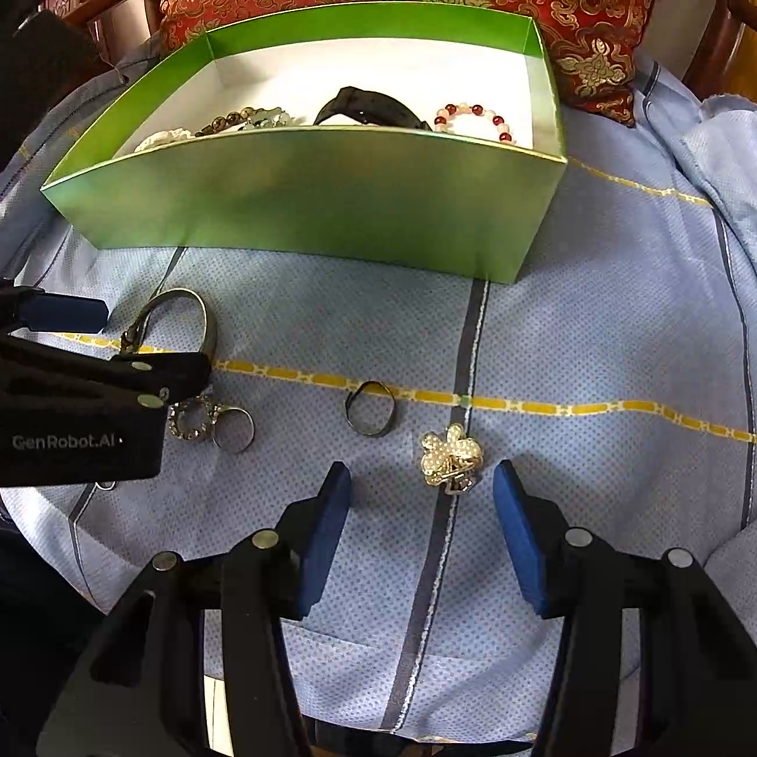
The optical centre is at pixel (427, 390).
- camera frame is x right, y down, z forward. where is the rhinestone flower-shaped brooch, in centimeters?
= (0.9, 2.6, 12.3)
